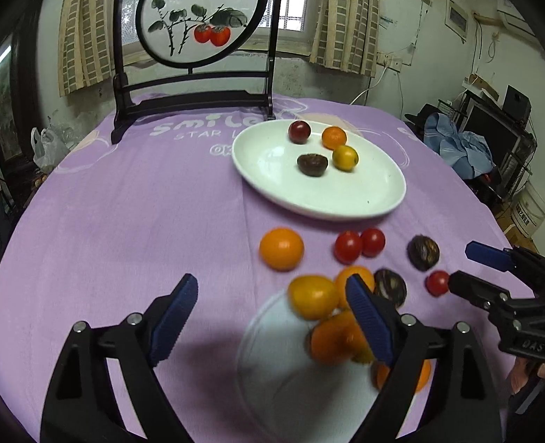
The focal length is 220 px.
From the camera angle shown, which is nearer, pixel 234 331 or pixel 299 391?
pixel 299 391

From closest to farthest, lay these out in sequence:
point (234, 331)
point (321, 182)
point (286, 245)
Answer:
point (234, 331)
point (286, 245)
point (321, 182)

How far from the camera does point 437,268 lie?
203mm

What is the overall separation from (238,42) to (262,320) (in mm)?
434

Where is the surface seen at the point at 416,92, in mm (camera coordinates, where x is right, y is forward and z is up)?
(918, 951, 814)

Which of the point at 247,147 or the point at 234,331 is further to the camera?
the point at 247,147

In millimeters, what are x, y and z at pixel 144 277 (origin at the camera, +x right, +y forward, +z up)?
(-117, 168, -52)

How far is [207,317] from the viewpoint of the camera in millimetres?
155

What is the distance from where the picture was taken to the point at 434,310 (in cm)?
16.7

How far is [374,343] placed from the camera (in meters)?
0.074

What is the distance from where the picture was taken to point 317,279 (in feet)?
0.512

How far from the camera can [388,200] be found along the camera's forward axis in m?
0.254

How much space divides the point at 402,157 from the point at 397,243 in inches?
9.54

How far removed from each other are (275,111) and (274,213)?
13.36 inches

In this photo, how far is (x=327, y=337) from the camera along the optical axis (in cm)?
12.4

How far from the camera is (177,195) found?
243mm

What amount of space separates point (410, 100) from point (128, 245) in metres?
1.529

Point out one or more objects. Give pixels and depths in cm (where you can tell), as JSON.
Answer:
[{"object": "blue cloth", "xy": [459, 150]}, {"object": "round painted screen", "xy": [194, 101], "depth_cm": 39.5}, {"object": "dark red fruit", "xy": [299, 132], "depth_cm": 33.8}, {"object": "white plate", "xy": [319, 202]}, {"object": "yellow fruit", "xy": [345, 157], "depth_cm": 29.1}, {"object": "dark brown fruit", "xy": [312, 164], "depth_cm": 27.6}]
